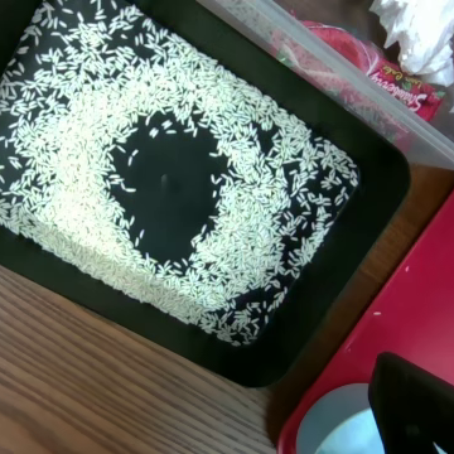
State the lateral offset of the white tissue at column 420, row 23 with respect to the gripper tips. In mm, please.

Right: 150 millimetres

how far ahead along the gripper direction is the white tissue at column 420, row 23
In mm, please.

207 millimetres

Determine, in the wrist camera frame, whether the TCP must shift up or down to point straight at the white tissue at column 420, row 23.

Up

